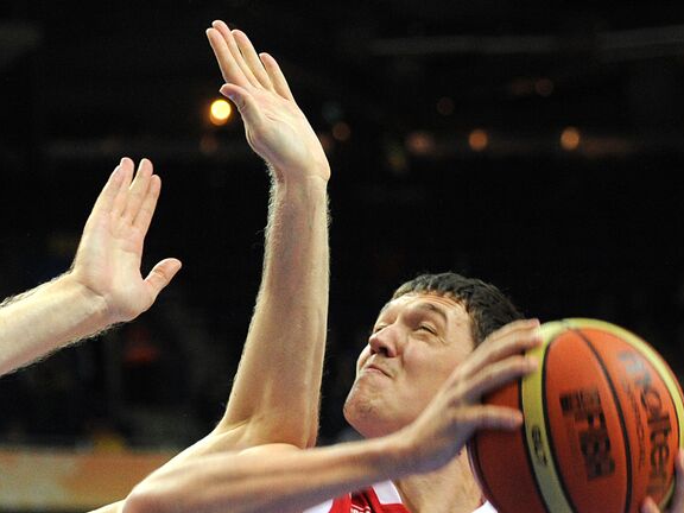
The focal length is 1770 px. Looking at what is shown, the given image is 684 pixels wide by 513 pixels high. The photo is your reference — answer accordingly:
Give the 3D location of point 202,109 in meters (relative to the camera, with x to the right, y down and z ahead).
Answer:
(-2.29, -2.40, 29.10)

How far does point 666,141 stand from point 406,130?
15.0ft

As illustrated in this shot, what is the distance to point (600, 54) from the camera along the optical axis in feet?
90.4

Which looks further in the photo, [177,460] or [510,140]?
[510,140]

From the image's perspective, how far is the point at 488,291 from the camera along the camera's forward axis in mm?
4113

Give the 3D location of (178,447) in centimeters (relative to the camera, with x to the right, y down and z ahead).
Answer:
(-236, 276, 2552)

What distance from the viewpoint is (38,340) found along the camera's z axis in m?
3.18

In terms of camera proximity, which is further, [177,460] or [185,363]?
[185,363]

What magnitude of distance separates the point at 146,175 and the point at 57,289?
431 millimetres

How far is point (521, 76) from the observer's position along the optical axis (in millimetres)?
28454

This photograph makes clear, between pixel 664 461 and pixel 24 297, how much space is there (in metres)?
1.20

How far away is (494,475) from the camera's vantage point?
10.1ft

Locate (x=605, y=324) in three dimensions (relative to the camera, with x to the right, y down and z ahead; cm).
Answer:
(48, 12, 324)

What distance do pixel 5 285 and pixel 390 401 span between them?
2403cm

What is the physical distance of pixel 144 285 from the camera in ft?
11.1

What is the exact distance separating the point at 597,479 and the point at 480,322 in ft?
3.24

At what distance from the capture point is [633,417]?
10.2 feet

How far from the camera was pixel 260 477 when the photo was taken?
293 centimetres

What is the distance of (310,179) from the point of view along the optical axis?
377 cm

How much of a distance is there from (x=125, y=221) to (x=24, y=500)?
20.7 metres
